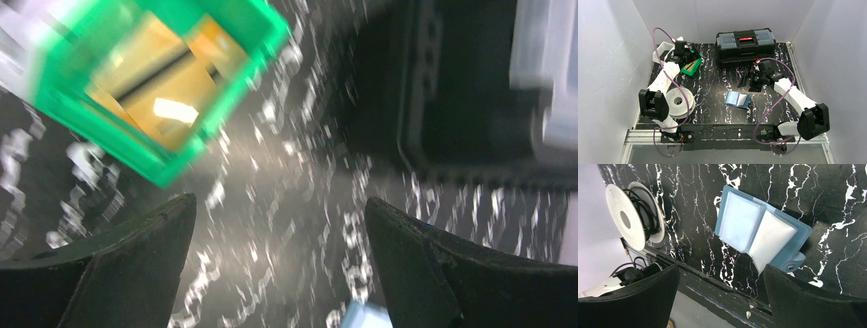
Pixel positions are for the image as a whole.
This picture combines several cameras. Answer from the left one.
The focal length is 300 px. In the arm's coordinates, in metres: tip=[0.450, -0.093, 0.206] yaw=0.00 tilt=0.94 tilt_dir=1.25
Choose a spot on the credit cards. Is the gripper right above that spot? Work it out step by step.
Credit cards: at (163, 89)
Spot straight below the gripper: (212, 181)
Error right in the picture ≈ -0.049 m
Error up in the picture ≈ 0.094 m
Picture right, in the arm's axes = (cos(yaw), sin(yaw)) = (cos(0.00), sin(0.00)) = (1.000, 0.000)
Picture up, in the arm's axes = (-sin(yaw), cos(yaw)) = (0.000, 1.000)
Move = error right × picture right + error up × picture up = -0.049 × (1.000, 0.000) + 0.094 × (0.000, 1.000) = (-0.049, 0.094) m
New position = tip + move = (0.450, -0.093) + (-0.049, 0.094) = (0.401, 0.001) m
Length of the move = √((-0.049)² + 0.094²) = 0.106 m
Lined up (within 0.02 m)? 0.106 ≥ 0.02, so no
